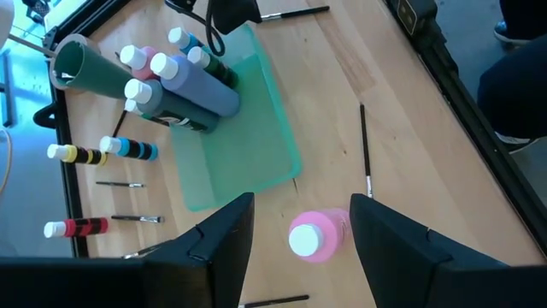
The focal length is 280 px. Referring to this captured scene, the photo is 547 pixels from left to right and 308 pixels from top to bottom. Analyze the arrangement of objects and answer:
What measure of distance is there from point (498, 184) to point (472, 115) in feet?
0.295

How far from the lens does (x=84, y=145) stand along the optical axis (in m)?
0.637

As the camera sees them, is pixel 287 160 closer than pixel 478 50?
Yes

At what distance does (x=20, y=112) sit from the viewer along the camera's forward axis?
7.716 ft

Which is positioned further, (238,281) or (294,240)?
(294,240)

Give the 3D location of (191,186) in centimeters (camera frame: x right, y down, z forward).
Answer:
(-15.4, 5.3, 50.1)

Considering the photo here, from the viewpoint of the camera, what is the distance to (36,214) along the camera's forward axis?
2050 mm

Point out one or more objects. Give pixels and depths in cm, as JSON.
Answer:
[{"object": "upright pink bottle", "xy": [312, 237], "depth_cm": 24.1}]

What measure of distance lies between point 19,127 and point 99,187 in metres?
2.511

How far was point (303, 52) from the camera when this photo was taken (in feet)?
1.484

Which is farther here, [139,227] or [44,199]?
[44,199]

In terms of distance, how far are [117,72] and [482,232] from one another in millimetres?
659

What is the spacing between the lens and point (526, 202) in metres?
0.314

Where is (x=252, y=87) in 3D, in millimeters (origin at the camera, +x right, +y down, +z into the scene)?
(-41, -120, 481)

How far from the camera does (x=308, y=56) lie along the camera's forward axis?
44.9 cm

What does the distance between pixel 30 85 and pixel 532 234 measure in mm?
3246

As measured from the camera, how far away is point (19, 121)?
7.653 feet

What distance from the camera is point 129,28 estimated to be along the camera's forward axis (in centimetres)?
63.5
